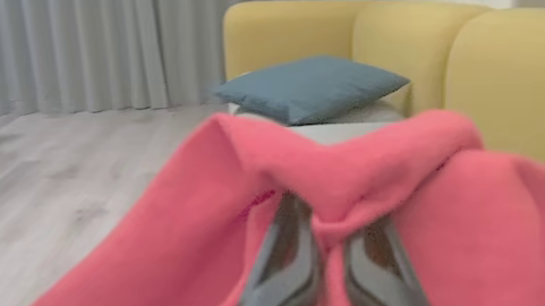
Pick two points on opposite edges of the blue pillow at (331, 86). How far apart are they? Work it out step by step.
True span ≈ 52.8 cm
Edge pixels: (236, 106), (396, 74)
Span in pixels = √((396 − 236)² + (106 − 74)²) = 163 px
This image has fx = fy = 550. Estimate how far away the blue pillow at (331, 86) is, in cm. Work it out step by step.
Distance from the camera = focal length × true span ÷ span in pixels = 550 × 52.8 ÷ 163 = 178.2 cm
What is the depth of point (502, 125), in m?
1.276
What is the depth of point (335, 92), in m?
1.685
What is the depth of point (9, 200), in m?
2.047
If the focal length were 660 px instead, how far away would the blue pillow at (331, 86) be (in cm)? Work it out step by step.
Distance from the camera = focal length × true span ÷ span in pixels = 660 × 52.8 ÷ 163 = 213.8 cm
